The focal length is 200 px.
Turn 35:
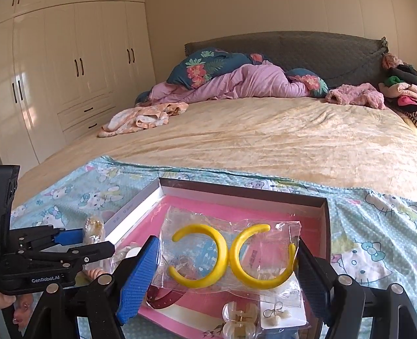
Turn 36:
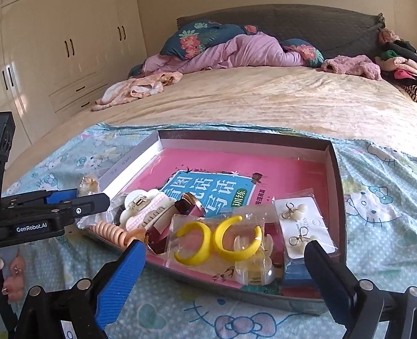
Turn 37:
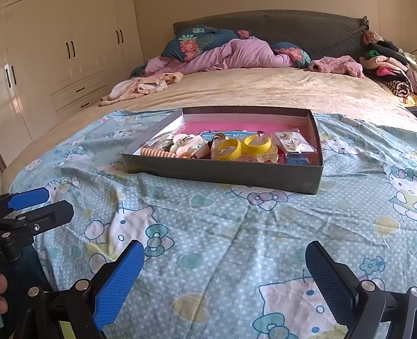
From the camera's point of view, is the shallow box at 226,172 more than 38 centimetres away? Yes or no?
no
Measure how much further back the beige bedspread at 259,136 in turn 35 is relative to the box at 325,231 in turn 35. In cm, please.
38.4 centimetres
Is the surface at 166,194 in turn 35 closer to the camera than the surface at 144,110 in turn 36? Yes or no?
yes
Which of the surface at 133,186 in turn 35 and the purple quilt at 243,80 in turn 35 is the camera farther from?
the purple quilt at 243,80 in turn 35
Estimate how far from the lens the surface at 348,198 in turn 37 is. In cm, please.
19.7 centimetres
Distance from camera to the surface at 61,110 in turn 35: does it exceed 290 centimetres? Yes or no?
no
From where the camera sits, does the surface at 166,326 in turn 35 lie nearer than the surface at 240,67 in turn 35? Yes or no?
yes
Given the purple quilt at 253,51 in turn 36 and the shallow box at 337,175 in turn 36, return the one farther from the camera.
the purple quilt
